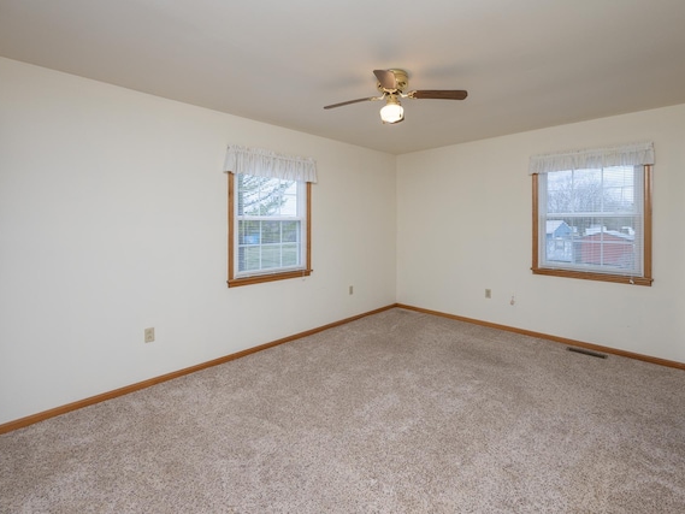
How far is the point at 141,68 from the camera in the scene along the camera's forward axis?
2.45m

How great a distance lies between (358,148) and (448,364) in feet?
9.93

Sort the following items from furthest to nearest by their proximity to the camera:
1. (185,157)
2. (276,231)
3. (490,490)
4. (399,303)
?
(399,303), (276,231), (185,157), (490,490)

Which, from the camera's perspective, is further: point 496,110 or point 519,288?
point 519,288

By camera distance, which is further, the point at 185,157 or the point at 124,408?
the point at 185,157

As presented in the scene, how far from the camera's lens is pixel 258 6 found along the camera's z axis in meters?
1.78

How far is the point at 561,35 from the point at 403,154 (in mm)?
3350

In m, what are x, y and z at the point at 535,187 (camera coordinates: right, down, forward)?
(2.23, -0.81, 4.02)

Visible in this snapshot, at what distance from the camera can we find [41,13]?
1.85m

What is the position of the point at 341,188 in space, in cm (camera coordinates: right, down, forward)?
(-1, -90, 461)

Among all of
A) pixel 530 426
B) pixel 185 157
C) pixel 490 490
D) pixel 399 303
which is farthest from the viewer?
pixel 399 303

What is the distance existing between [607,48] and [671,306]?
2.54 metres

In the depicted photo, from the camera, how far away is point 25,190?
2388 millimetres

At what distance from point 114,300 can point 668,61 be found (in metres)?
4.34

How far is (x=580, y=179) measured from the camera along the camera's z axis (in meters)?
3.74

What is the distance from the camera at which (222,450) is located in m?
2.11

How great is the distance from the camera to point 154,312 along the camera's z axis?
9.94 feet

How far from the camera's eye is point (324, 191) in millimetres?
4391

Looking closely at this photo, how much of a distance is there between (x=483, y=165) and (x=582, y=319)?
2.14m

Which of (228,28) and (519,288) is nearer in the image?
(228,28)

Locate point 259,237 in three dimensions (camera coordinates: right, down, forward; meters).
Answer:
(-0.90, -0.21, 3.81)

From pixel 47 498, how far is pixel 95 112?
248cm

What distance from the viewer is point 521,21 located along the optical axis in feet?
6.14
